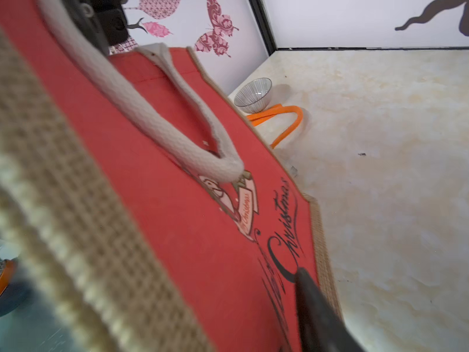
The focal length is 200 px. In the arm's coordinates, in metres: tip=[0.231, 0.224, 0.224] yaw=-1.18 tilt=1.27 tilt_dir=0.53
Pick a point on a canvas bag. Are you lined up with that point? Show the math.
Canvas bag: at (201, 294)
Where the gripper would land if it went straight down: (329, 339)
Offset right in the picture ≈ -0.012 m
Offset up in the picture ≈ -0.009 m (measured parallel to the ground, though from here the point appears above the landing spot)
Picture right, in the arm's axes = (cos(yaw), sin(yaw)) = (cos(-1.18), sin(-1.18)) = (0.381, -0.925)
Picture up, in the arm's axes = (-sin(yaw), cos(yaw)) = (0.925, 0.381)
Move = offset right * picture right + offset up * picture up = -0.012 * (0.381, -0.925) + (-0.009) * (0.925, 0.381) = (-0.013, 0.008) m
Target = tip + move = (0.231, 0.224) + (-0.013, 0.008) = (0.218, 0.232) m
Length of the move = sqrt((-0.013)^2 + 0.008^2) = 0.015 m
Lined up (within 0.02 m)? 0.015 < 0.02, so yes
